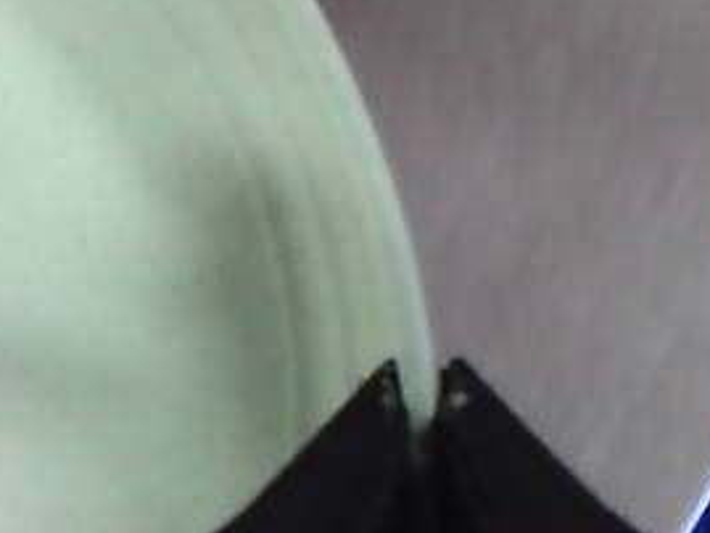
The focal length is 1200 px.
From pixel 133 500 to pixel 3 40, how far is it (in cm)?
6.6

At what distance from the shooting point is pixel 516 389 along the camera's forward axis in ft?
1.290

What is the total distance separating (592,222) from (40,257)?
250 mm

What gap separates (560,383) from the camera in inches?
15.30

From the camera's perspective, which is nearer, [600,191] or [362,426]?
[362,426]

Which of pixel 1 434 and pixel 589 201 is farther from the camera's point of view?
pixel 589 201

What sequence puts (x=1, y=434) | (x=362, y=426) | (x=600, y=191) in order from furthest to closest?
(x=600, y=191) → (x=1, y=434) → (x=362, y=426)

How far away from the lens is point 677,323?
14.91 inches

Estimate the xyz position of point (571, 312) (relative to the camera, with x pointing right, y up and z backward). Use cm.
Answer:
(7.0, -1.5, -38.9)

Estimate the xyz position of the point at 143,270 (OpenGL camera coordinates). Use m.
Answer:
(-0.029, 0.000, -0.166)

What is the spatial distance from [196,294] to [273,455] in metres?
0.024

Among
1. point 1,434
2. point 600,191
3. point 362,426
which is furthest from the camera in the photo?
point 600,191

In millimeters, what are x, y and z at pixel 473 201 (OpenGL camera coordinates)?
(40, 22, -399)

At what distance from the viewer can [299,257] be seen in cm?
15.6

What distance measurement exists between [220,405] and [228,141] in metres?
0.038

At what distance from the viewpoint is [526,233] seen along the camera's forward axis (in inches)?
15.50

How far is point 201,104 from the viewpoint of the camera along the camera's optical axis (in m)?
0.153

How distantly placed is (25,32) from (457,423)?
8.4 centimetres

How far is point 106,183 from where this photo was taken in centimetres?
16.4

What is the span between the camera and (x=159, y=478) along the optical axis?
17.3cm

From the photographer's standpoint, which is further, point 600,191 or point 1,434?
point 600,191

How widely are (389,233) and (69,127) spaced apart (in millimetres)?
48

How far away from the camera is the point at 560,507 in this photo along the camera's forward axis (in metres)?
0.097
